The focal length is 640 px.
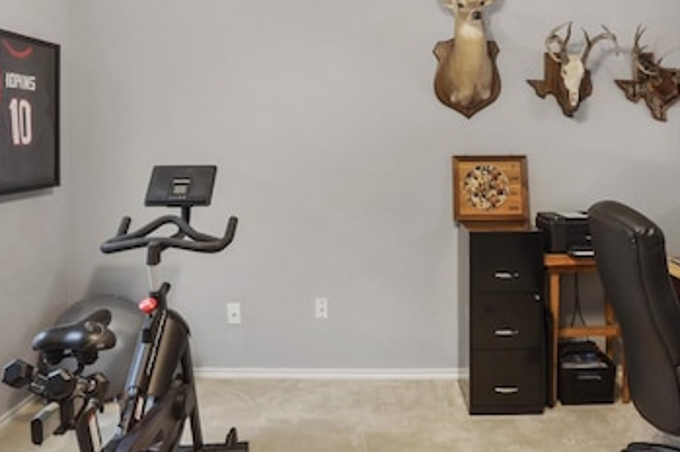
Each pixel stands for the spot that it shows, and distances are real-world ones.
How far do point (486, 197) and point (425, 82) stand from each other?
75 centimetres

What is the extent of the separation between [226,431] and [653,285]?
6.80 ft

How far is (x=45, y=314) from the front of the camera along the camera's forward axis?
3692 millimetres

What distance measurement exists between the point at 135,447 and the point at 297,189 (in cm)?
177

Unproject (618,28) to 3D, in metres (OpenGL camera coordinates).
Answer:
(1.61, 1.14, -3.44)

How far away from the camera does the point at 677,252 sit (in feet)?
11.7

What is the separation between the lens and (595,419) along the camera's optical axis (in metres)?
3.12

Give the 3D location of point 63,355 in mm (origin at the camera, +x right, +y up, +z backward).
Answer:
(-831, -383, -2113)

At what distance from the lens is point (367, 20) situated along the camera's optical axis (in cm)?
357

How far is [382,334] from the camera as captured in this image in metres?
3.79

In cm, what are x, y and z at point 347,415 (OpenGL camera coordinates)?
(5, -93, -331)

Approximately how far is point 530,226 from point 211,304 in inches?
73.9

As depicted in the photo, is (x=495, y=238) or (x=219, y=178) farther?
(x=219, y=178)

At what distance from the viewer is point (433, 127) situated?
11.9 feet

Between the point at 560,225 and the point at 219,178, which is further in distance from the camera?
the point at 219,178

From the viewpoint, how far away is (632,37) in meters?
3.43

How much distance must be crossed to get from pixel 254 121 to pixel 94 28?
3.50 ft

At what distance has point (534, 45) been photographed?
3488 mm

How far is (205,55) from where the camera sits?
3.70 meters

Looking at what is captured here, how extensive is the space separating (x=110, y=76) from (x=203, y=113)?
58cm
